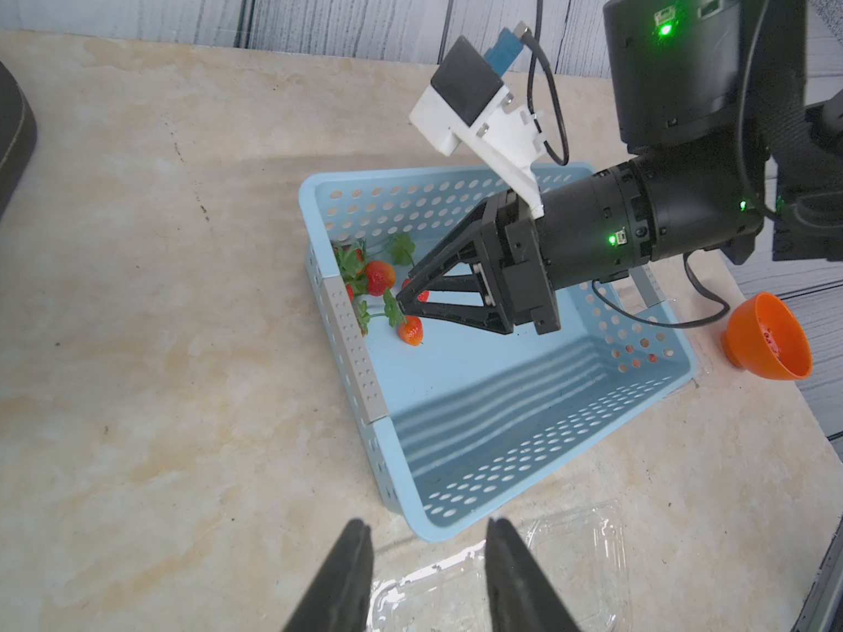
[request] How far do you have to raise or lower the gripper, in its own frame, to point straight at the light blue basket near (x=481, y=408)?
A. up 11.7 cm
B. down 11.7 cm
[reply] B. down 11.7 cm
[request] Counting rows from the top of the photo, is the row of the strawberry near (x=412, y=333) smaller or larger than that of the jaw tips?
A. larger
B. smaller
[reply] B. smaller
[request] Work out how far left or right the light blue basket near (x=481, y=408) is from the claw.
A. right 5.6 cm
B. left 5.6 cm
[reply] A. right 5.6 cm
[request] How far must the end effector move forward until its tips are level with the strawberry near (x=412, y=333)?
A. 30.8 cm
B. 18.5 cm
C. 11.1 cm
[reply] B. 18.5 cm
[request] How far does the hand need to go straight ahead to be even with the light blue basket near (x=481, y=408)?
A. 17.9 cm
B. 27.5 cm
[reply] A. 17.9 cm
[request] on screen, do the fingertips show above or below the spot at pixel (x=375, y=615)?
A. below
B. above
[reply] B. above
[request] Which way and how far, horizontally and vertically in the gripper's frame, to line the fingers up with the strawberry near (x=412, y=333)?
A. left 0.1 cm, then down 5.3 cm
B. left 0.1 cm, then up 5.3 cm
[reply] A. left 0.1 cm, then down 5.3 cm
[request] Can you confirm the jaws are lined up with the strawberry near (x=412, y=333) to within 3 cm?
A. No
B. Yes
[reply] A. No
